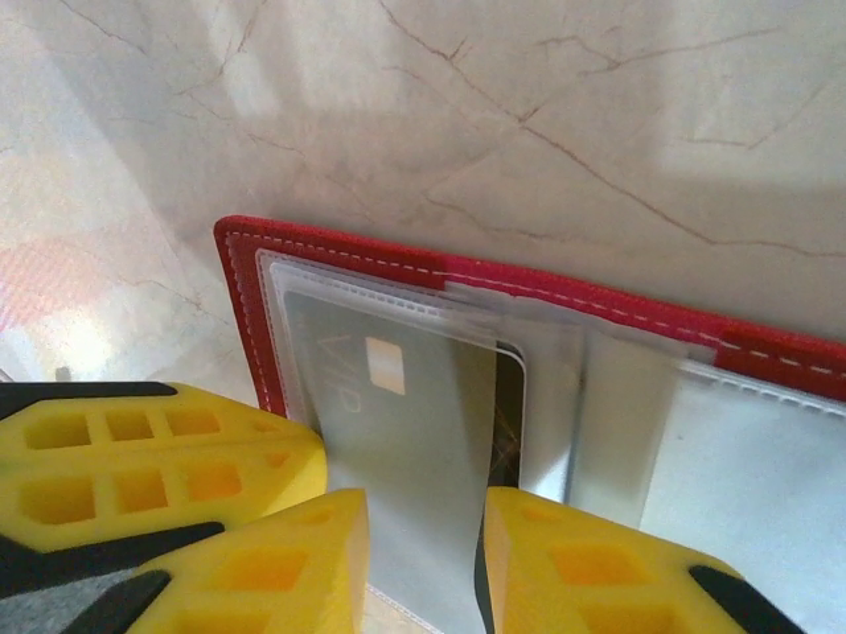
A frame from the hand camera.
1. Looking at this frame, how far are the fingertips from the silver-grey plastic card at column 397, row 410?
2 centimetres in a straight line.
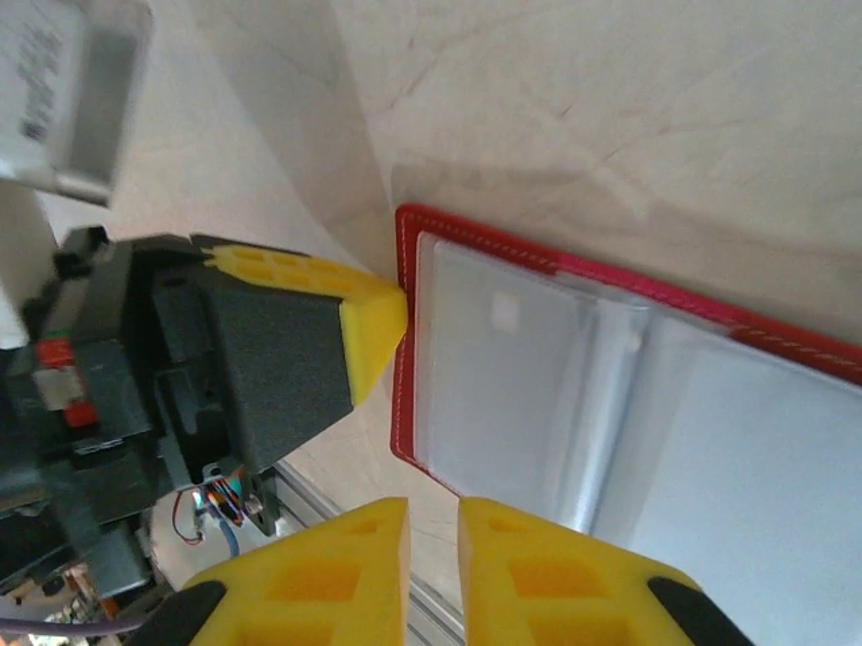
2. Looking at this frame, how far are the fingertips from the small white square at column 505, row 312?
7 centimetres in a straight line.
